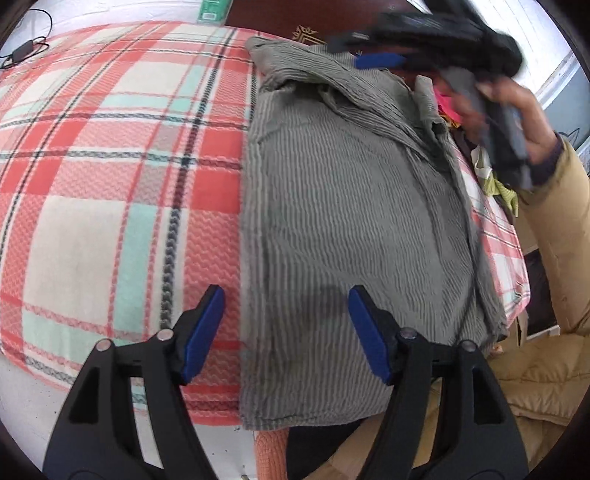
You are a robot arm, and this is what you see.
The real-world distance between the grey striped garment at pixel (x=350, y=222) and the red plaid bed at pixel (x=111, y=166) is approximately 7.5 inches.
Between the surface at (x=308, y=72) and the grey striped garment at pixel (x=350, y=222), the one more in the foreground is the grey striped garment at pixel (x=350, y=222).
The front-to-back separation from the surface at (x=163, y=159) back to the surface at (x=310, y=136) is 2.5 inches.
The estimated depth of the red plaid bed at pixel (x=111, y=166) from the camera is 4.8 inches.
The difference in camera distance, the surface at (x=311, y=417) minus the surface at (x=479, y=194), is -11.4 inches.
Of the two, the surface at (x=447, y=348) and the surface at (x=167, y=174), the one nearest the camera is the surface at (x=447, y=348).
